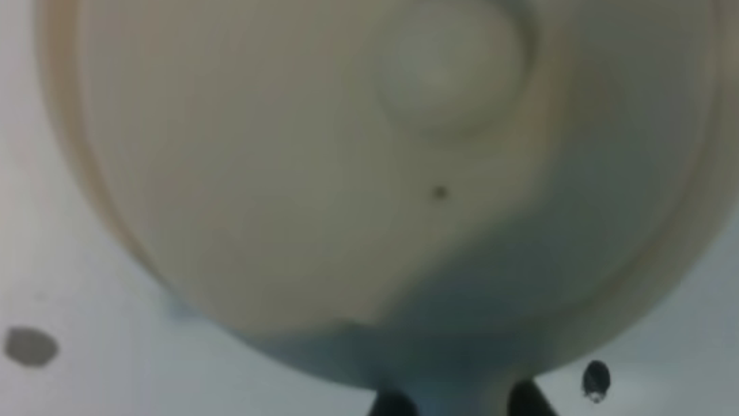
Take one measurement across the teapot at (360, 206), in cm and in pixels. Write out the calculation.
Actual size ≈ 13.0 cm
Edges: (93, 206), (735, 206)
Size in pixels = 735 − 93 = 642 px
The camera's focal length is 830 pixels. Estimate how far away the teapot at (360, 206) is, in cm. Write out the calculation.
Distance from the camera = focal length × actual size / size in pixels = 830 × 13.0 / 642 = 16.8 cm
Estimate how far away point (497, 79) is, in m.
0.154
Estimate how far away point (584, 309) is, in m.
0.173
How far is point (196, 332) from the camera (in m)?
0.163
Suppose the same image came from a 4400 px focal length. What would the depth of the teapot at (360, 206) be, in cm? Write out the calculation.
Distance from the camera = focal length × actual size / size in pixels = 4400 × 13.0 / 642 = 89.1 cm
